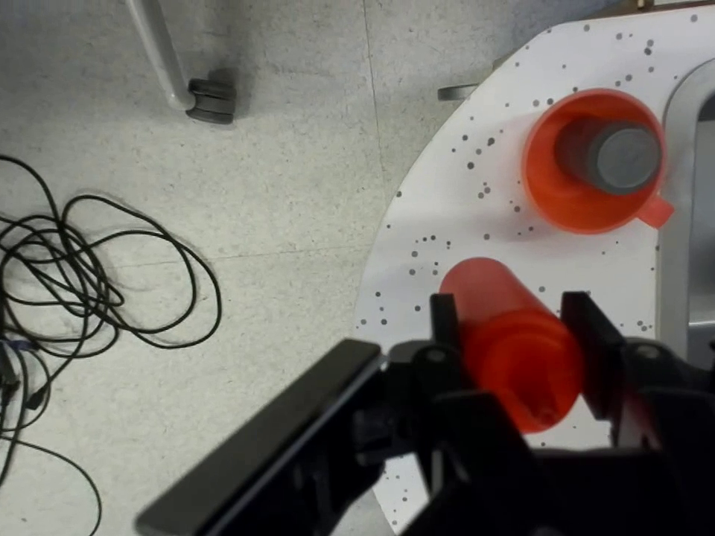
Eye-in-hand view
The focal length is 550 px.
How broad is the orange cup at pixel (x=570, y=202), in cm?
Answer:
5.3 centimetres
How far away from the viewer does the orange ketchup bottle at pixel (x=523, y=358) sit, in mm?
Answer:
136 millimetres
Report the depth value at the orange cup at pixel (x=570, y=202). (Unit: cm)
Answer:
22.3 centimetres
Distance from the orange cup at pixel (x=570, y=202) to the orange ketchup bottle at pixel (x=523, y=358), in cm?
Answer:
10.6 centimetres
